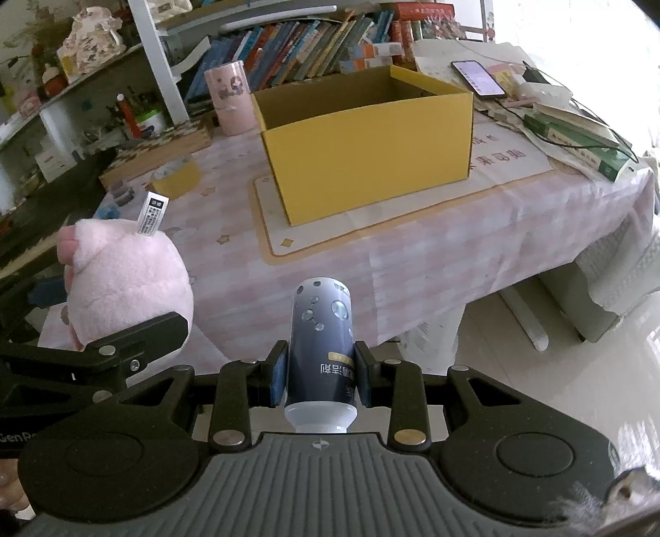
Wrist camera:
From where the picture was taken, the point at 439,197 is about 337 mm away.
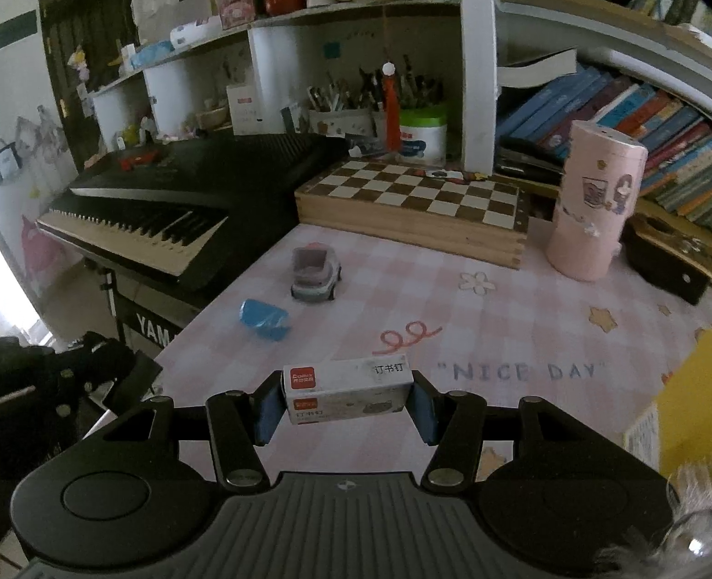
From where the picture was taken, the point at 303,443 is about 219 mm away.
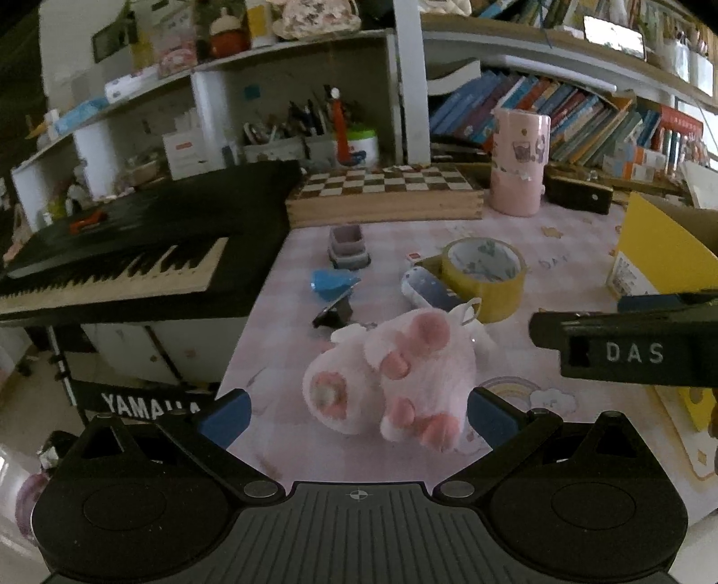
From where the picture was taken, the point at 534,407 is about 217 mm away.
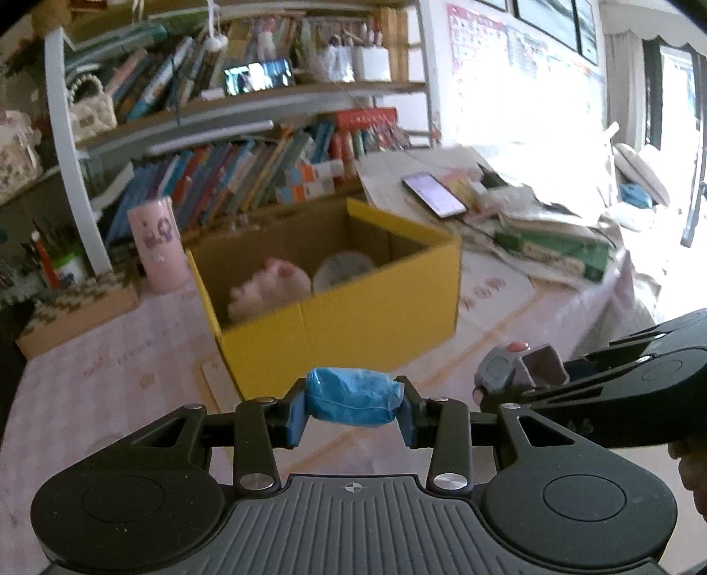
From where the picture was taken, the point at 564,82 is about 1593 mm away.
